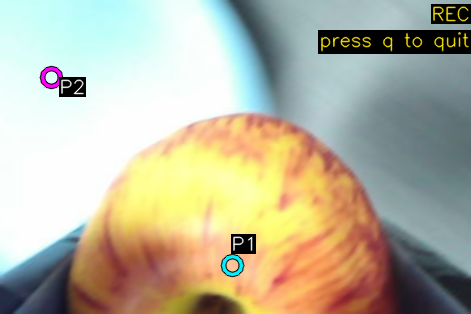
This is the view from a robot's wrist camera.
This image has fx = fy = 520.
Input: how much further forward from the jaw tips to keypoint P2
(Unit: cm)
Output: About 14.3 cm.
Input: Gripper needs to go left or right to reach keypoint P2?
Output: Left.
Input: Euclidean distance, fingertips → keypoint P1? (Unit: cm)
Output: About 4.5 cm.
